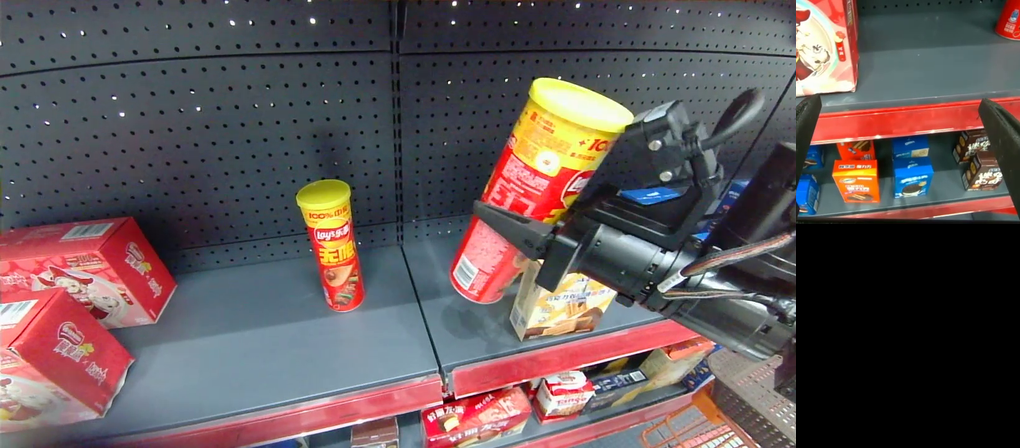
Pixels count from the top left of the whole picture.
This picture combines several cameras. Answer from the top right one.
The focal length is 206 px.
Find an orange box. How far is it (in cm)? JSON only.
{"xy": [856, 180], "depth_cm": 47.9}
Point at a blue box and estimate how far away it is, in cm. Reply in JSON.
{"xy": [913, 177], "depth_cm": 50.5}
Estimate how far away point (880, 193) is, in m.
0.591
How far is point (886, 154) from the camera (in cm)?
66.6
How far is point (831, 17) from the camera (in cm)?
20.4
